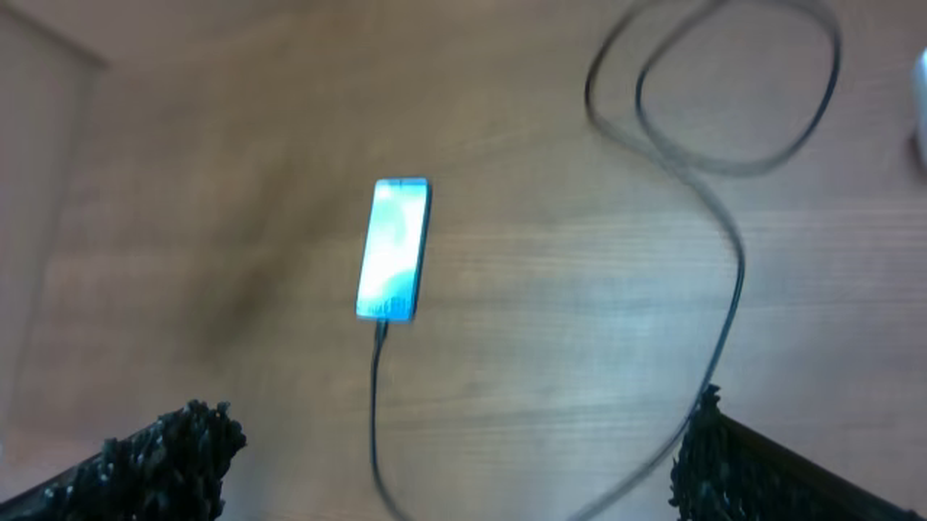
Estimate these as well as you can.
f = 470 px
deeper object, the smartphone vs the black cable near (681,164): The smartphone
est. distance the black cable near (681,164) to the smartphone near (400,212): 298mm
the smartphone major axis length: 165mm
